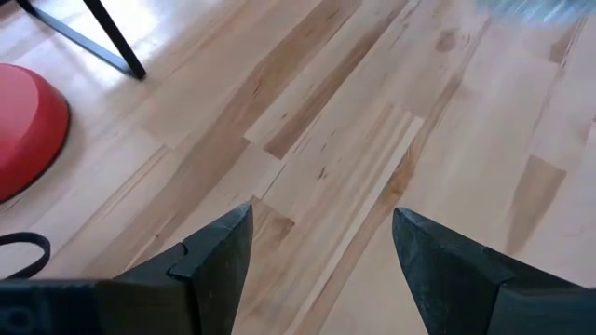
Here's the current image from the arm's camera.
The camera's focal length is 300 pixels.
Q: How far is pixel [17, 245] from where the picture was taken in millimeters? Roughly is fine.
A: 237 mm.
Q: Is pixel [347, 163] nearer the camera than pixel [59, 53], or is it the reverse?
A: Pixel [347, 163].
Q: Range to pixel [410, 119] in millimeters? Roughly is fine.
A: 286 mm.
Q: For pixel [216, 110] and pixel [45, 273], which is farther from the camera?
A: Pixel [216, 110].
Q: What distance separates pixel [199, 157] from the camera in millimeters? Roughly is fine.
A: 270 mm.
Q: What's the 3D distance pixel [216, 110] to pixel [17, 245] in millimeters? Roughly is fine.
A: 193 mm.
